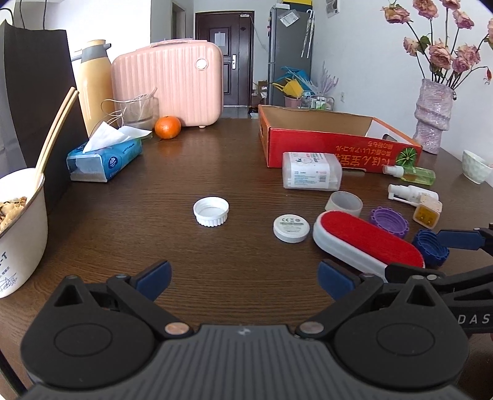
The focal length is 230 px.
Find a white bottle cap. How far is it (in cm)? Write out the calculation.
Position in the image: (211, 210)
Edges: (193, 211), (228, 211)
Size in pixels = 228 - 193 = 35 px
Actual size: about 4.0 cm
Distance = focal length * actual size / size in pixels = 230 * 4.0 / 35 = 26.3 cm
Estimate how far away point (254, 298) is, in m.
0.185
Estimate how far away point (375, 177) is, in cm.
37.7
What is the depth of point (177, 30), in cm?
301.6
